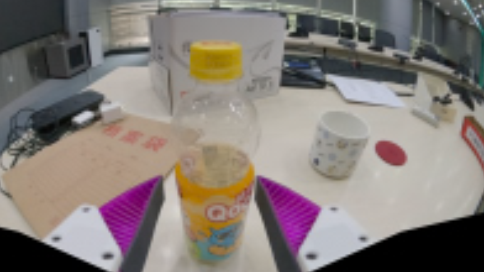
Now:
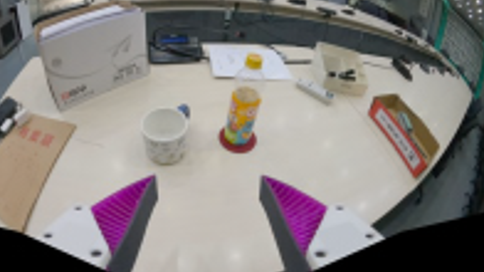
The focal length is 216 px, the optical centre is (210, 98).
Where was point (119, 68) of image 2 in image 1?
[254, 77]
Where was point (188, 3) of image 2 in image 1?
hidden
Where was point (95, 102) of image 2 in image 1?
[222, 112]
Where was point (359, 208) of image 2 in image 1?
out of view
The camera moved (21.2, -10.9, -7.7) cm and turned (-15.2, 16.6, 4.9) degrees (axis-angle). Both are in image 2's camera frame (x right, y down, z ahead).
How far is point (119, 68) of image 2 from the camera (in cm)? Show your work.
Same point in image 1: (254, 77)
Lens distortion: too large to triangulate
Estimated depth: about 59.0 cm
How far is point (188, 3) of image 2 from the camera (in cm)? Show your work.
Same point in image 1: hidden, so can't triangulate
Estimated depth: about 173.1 cm
